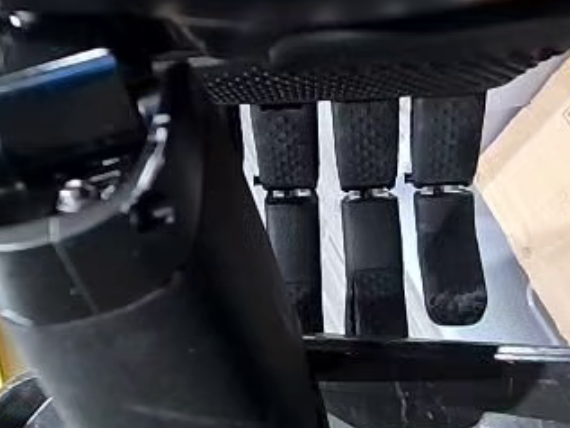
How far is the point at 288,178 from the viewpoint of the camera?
146 millimetres

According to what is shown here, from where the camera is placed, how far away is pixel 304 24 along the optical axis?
5.5 centimetres

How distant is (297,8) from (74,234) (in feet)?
0.10

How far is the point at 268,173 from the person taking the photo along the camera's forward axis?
0.14 metres

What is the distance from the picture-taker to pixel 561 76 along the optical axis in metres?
0.44

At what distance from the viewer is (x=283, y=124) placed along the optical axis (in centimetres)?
13.8

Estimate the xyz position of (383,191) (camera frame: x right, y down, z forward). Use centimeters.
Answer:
(2.9, -0.6, 15.6)

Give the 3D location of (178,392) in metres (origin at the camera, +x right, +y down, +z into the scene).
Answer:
(-0.013, 0.021, 0.064)

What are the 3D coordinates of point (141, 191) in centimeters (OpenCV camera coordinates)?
(-1.4, -0.2, 5.3)

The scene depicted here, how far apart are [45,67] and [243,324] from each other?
35 millimetres

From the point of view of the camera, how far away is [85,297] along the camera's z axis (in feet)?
0.18

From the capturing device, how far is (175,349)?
61mm

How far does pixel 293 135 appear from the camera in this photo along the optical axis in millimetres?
141

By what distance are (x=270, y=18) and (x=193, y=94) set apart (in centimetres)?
1.3

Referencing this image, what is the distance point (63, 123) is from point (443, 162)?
0.11m

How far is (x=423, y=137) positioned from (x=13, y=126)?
0.11 meters

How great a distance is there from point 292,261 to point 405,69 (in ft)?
0.22

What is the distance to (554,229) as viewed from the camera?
47.5cm
